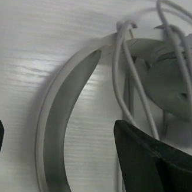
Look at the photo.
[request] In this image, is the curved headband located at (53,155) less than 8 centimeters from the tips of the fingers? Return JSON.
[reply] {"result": true}
